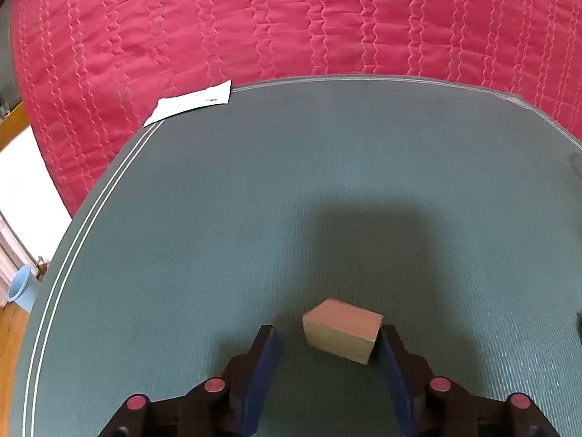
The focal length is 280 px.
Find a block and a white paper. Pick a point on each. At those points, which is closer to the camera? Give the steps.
Block: pixel (344, 329), depth ≈ 10.5 cm
White paper: pixel (214, 95), depth ≈ 36.8 cm
Depths: 10.5 < 36.8
Closer to the camera: block
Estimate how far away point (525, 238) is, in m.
0.170
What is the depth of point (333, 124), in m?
0.277
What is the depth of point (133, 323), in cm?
13.1
